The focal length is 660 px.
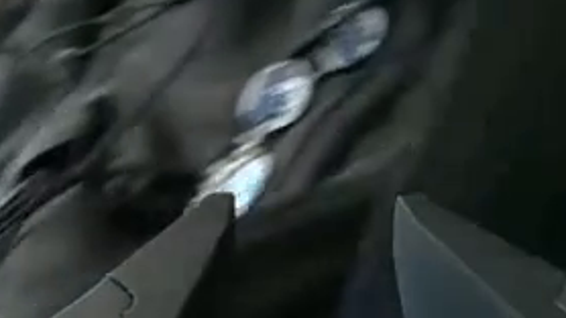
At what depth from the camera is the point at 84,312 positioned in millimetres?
65

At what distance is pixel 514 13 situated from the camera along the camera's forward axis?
5.31 inches

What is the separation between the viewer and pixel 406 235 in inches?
3.92

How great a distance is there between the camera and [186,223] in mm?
91

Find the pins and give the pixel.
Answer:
(298, 84)

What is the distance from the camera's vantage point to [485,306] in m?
0.076

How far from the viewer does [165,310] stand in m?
0.067

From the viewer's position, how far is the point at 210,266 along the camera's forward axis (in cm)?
8.1
